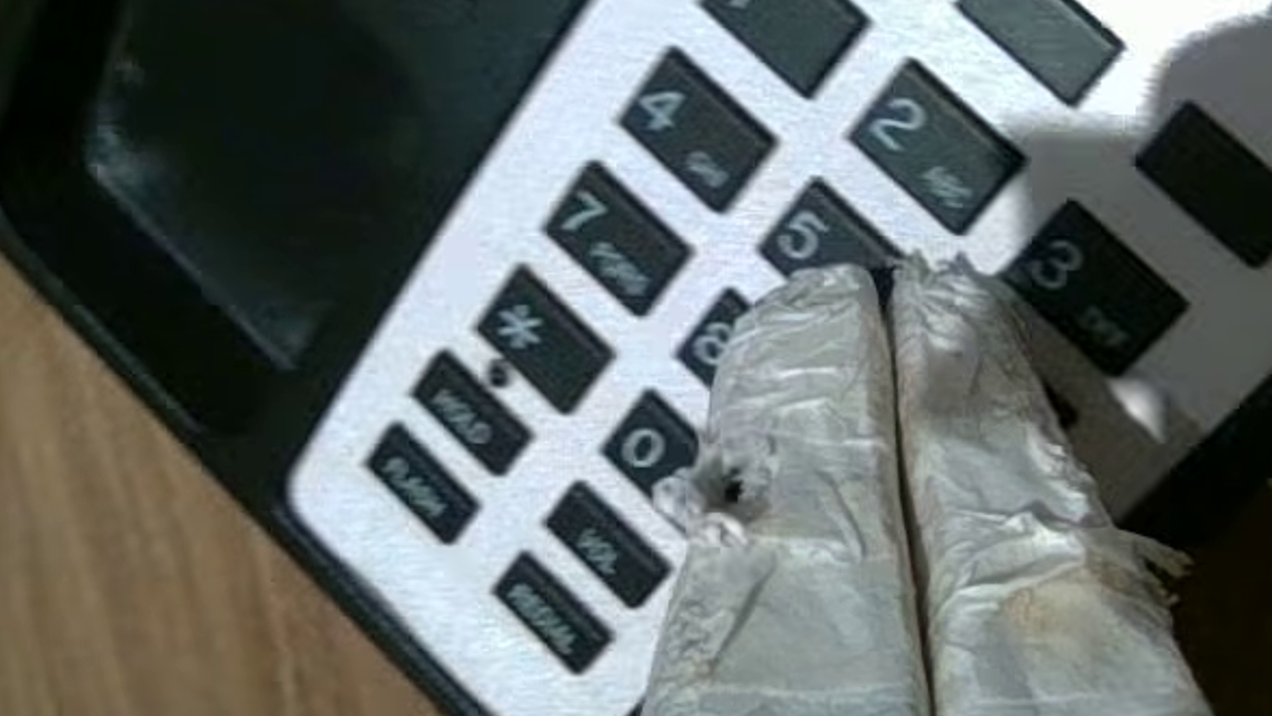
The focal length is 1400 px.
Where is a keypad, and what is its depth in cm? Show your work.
Position in the image: (1076, 275)
Edge pixels: (1036, 237), (1151, 343)
Apparent span = sqrt((1151 - 1036)^2 + (343 - 237)^2) = 156 px
Actual span ≈ 1.5 cm
Depth = focal length * actual span / apparent span = 1400 * 1.5 / 156 = 13.5 cm
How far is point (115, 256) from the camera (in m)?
0.181
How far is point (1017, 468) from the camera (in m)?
0.099
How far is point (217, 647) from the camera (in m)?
0.213
